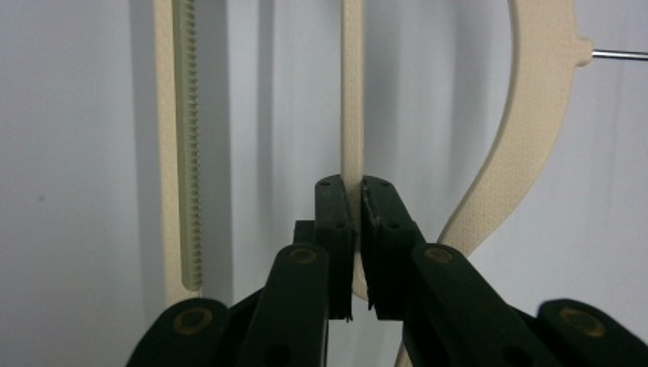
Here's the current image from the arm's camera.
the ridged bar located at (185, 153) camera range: 0.091 m.
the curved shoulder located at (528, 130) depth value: 0.082 m.
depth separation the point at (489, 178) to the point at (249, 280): 0.054 m.
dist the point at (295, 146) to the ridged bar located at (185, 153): 0.057 m.
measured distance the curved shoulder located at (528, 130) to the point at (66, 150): 0.149 m.
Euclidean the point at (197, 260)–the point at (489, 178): 0.084 m.
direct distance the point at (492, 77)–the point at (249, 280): 0.150 m.
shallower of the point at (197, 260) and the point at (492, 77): The point at (197, 260).
